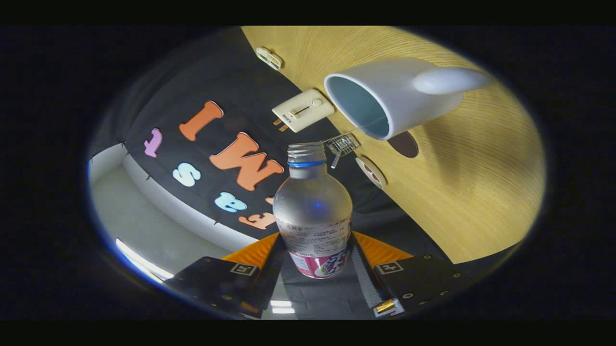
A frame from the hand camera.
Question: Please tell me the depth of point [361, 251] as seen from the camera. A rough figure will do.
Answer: 10 cm.

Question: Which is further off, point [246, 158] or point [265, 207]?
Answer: Point [265, 207].

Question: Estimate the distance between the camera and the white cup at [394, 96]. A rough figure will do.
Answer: 7 cm.

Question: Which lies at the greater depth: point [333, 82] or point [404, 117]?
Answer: Point [333, 82].

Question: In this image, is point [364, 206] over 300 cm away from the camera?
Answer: No.

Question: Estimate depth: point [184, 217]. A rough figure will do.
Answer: 127 cm.

